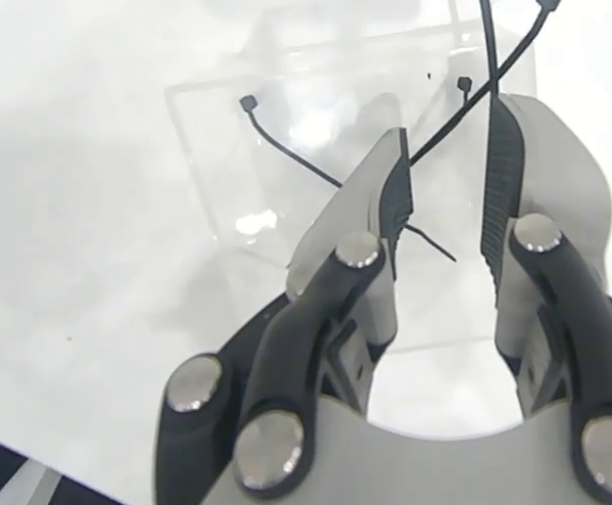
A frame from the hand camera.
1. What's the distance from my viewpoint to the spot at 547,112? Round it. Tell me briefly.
I'd say 10 centimetres.
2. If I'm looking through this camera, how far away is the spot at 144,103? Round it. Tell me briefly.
17 centimetres from the camera.
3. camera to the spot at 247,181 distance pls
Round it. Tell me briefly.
About 17 centimetres from the camera.
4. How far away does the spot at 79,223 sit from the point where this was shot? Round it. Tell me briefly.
The camera is 20 centimetres from the spot at 79,223.
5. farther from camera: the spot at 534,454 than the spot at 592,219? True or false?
False
